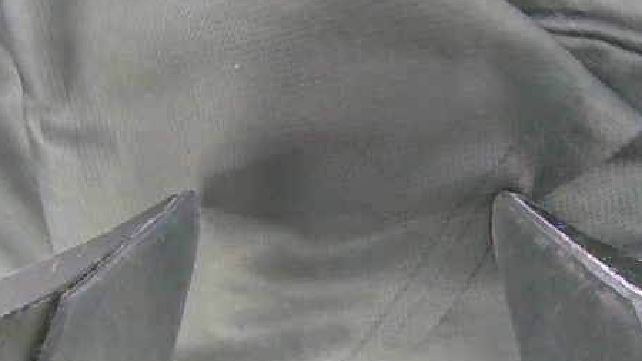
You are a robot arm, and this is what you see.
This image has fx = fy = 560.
The camera depth at the black t-shirt at x=310, y=32 is 14 centimetres.
